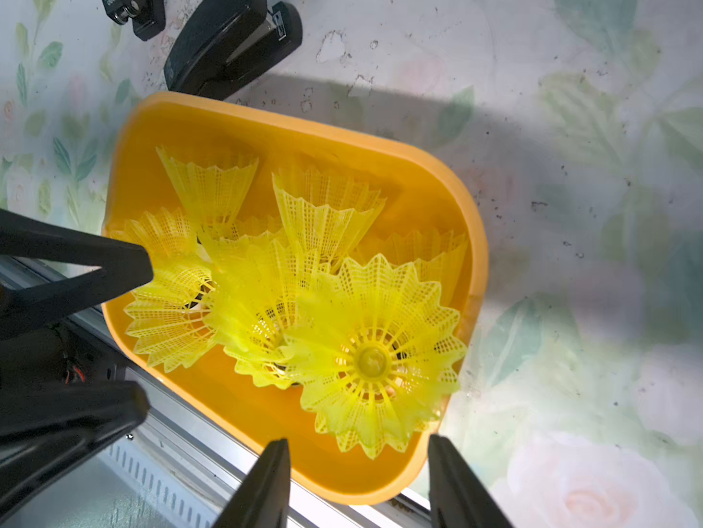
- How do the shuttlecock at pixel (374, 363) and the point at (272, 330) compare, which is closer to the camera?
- The shuttlecock at pixel (374, 363).
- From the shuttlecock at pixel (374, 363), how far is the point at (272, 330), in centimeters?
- Roughly 5.4cm.
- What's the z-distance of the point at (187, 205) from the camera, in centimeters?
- Roughly 21.4cm.
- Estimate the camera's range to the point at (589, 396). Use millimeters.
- Roughly 172mm.
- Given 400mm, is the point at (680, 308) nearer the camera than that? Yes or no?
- Yes.
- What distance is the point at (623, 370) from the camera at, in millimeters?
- Roughly 166mm.
